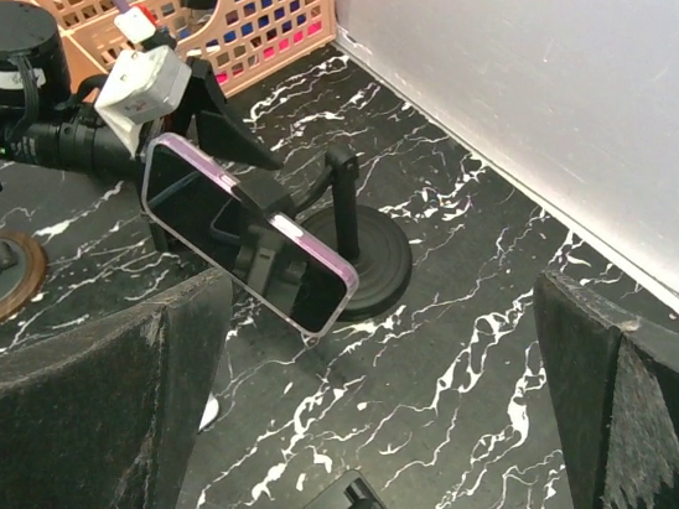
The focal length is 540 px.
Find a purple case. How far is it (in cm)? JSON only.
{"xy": [169, 140], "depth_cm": 31.6}
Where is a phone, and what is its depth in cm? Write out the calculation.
Location: (278, 260)
Edge pixels: (146, 163), (343, 310)
Apparent span = √((343 - 146)² + (310 - 163)²) = 246 px
True span ≈ 15.2 cm
Distance = focal length · true span / apparent span = 540 · 15.2 / 246 = 33.4 cm
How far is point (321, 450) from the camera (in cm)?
39.7
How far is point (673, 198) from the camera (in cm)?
44.8
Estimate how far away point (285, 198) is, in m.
0.318
